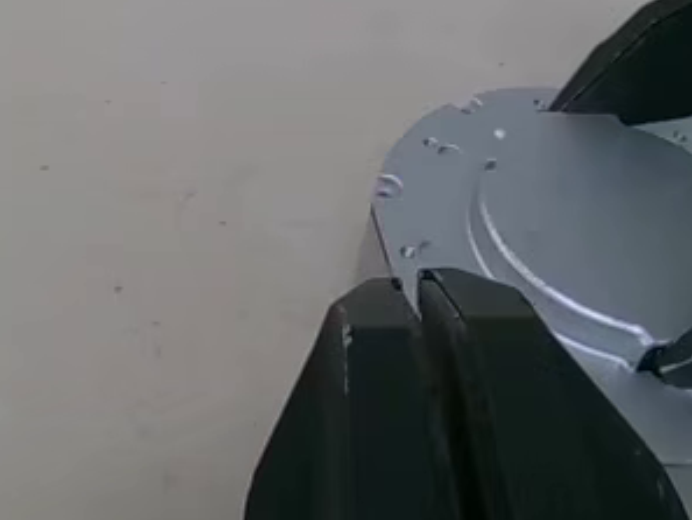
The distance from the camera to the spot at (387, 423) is 3 in.
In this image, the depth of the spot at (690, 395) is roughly 6 in.
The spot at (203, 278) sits 7 in from the camera.
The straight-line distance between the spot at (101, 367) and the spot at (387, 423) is 4 in.
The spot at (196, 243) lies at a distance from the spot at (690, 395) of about 4 in.
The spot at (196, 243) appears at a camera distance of 7 in.
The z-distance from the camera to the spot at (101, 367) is 6 in.
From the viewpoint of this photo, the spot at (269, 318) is 7 in away.
